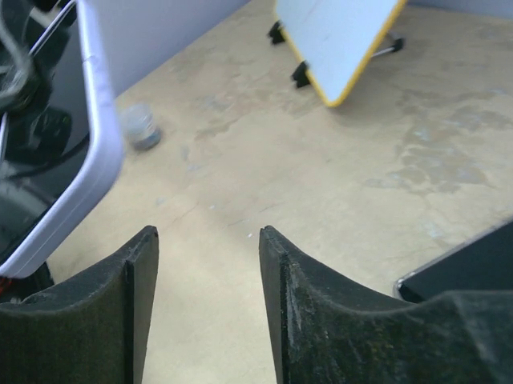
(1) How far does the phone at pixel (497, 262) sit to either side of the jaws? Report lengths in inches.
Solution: 9.5 in to the right, roughly.
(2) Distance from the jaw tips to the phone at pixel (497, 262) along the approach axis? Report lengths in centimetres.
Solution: 5.6 cm from the fingertips.
